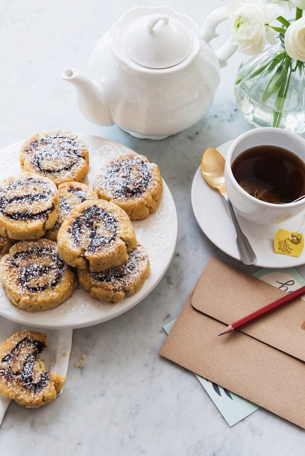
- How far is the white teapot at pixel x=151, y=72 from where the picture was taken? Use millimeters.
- 700 millimeters.
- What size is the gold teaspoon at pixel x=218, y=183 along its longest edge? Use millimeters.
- 136 millimeters.
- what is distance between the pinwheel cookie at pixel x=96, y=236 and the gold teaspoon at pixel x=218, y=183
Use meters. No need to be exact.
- 0.17 meters.
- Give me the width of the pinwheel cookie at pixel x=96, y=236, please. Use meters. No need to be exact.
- 0.07 meters.
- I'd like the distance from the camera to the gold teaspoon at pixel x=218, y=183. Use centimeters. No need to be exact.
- 77 centimeters.
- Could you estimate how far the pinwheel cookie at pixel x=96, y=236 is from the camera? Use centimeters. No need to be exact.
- 67 centimeters.
